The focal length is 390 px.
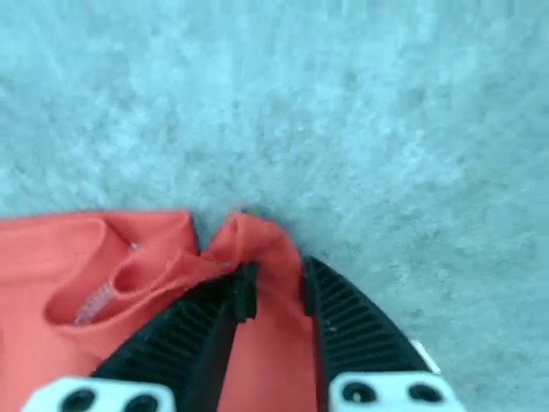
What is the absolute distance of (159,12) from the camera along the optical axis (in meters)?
0.094

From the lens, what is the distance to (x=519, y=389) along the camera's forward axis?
146 millimetres

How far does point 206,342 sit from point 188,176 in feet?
0.149

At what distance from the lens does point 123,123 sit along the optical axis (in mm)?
105

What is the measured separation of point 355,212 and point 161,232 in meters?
0.057

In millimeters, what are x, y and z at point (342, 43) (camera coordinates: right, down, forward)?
(19, -39, 97)

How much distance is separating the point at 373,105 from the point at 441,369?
0.100m

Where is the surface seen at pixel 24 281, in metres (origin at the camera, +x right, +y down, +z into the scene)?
(-0.074, 0.024, 0.120)

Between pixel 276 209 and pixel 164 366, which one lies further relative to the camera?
pixel 276 209

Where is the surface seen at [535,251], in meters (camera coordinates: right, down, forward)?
(0.084, 0.015, 0.122)

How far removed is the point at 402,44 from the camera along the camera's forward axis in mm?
97

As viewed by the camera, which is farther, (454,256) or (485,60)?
(454,256)

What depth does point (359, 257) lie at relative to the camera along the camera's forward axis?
12.3cm

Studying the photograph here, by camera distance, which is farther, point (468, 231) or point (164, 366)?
point (468, 231)

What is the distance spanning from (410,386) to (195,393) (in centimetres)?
4.2

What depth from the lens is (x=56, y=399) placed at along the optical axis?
0.233 feet

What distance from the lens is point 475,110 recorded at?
10.4cm

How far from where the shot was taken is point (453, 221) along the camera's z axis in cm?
11.8

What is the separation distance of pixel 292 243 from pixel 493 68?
71 mm

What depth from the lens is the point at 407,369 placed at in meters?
0.082

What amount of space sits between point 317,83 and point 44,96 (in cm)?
7.2
